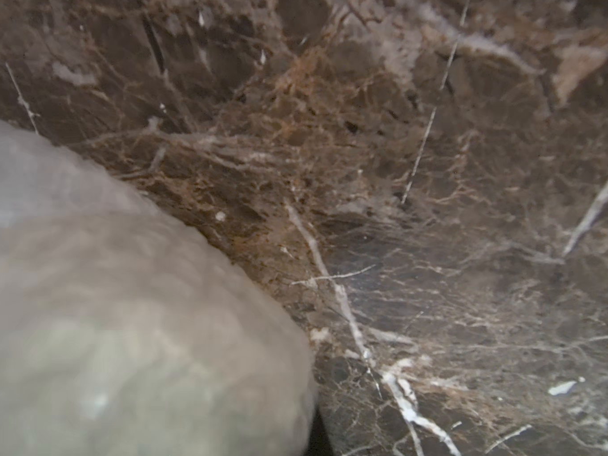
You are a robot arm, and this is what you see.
Prompt: Find out if pixel <326, 135> is farther than 0.059 meters from the camera
Response: yes

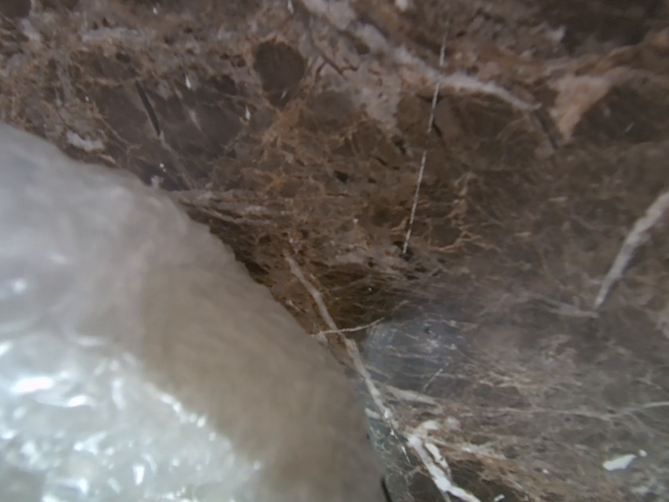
Prompt: Find out if pixel <473, 97> is farther than 0.04 meters from the camera
Response: yes

